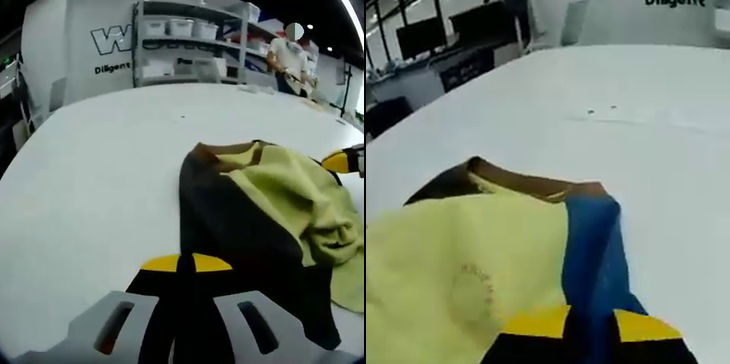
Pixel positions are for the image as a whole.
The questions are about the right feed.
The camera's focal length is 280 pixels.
Operator: Determine the distance from point column 416, row 19 to point column 429, row 55. Give it in centimetres. Return JSON.
Robot: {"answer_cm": 213}
Operator: Determine the distance from point column 589, row 76 to point column 535, row 47. Give it in centimetres. Return JSON.
Robot: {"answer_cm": 207}
Operator: Determine the distance from point column 496, row 152 to point column 673, row 260. Give it in centimetres. Return JSON.
Robot: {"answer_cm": 24}
Operator: Distance of point column 429, row 55 from camera < 190 centimetres? Return JSON.
Robot: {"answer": false}
Operator: What's the range from the camera to point column 589, row 76? Give it in centimetres. Return JSON.
Robot: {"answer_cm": 54}
Operator: i need the depth for point column 535, row 47
Give it in centimetres. Return JSON.
Robot: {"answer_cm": 233}
Operator: Does the gap between the lens and point column 673, row 260 exceed 8 centimetres? Return JSON.
Robot: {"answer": true}
Operator: Which is nearer to us in this shot, point column 416, row 19 or point column 496, row 152? Return JSON.
Robot: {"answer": "point column 496, row 152"}
